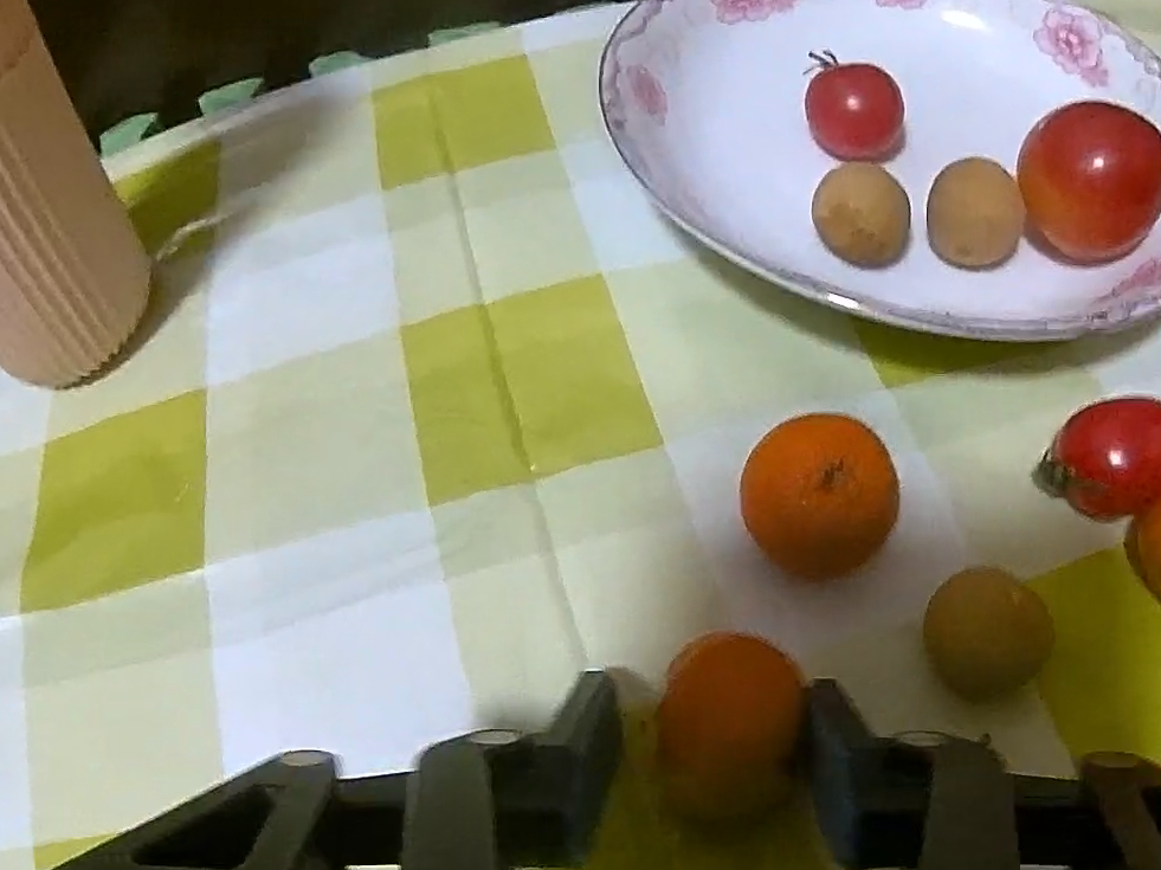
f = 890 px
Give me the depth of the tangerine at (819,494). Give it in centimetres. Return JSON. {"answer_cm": 17.1}
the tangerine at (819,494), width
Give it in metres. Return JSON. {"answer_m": 0.033}
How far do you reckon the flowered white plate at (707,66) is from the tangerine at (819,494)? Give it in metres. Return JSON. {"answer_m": 0.161}
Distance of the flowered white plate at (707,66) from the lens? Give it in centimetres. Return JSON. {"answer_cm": 25.6}
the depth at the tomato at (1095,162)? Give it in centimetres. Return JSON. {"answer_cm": 19.9}
